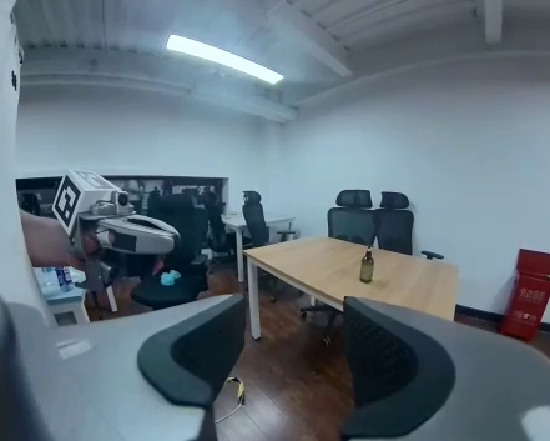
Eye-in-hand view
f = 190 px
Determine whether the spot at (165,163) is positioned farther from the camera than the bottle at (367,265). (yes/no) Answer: yes
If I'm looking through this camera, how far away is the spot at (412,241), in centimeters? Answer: about 154.7 cm
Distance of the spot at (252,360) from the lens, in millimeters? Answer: about 1053 mm
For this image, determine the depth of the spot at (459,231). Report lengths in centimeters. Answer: about 118.7 cm
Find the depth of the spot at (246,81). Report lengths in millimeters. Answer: about 2269 mm
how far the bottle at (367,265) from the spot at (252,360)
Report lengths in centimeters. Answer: about 93.9 cm
